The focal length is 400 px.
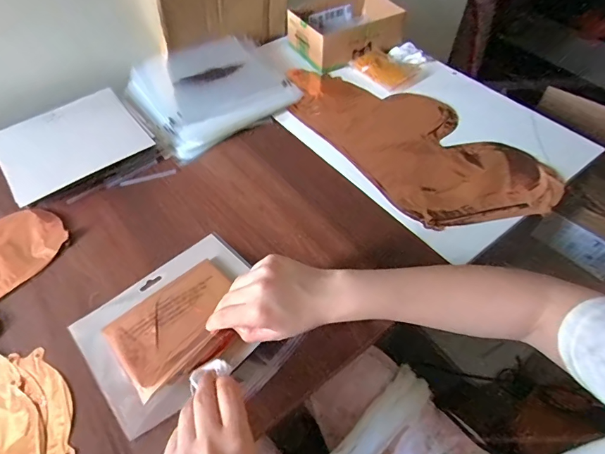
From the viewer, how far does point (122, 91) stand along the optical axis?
70.5 centimetres

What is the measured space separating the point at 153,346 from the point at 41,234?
9.70 inches

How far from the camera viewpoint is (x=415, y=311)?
1.263 feet

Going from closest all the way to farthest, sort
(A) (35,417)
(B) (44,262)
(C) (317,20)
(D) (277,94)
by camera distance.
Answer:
(A) (35,417) → (B) (44,262) → (D) (277,94) → (C) (317,20)

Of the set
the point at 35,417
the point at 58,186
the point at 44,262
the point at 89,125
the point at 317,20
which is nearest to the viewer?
the point at 35,417

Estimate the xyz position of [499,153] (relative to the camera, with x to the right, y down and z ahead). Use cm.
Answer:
(30.0, -11.3, 62.6)

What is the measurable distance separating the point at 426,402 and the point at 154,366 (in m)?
0.362

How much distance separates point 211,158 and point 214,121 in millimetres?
77

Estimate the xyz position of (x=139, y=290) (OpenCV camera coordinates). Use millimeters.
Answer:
(-193, 75, 460)

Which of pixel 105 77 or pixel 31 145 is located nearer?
pixel 31 145

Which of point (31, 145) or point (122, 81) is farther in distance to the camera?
point (122, 81)

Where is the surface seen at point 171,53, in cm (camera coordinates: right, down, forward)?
(-23.6, -31.1, 70.2)

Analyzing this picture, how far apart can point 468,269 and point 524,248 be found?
45.7 centimetres

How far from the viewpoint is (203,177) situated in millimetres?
578

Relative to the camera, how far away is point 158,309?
1.401 feet

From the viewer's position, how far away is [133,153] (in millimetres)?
571

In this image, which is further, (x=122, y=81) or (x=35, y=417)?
(x=122, y=81)

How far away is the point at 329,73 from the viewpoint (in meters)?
0.757

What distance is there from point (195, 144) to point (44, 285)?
28.1cm

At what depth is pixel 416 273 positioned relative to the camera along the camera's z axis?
0.384 m

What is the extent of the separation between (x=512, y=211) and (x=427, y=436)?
314mm

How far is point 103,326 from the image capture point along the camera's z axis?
421 millimetres

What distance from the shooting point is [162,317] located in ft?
1.376
